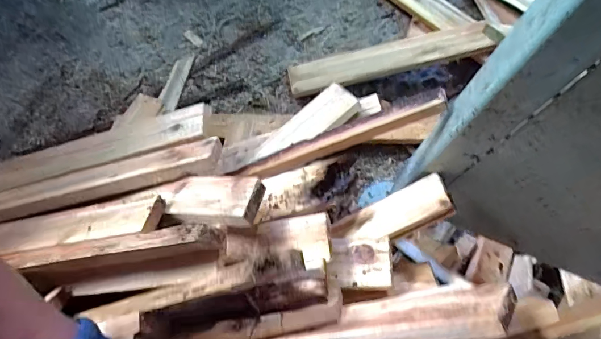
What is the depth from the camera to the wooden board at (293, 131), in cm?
56.2
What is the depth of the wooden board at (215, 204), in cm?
42.6
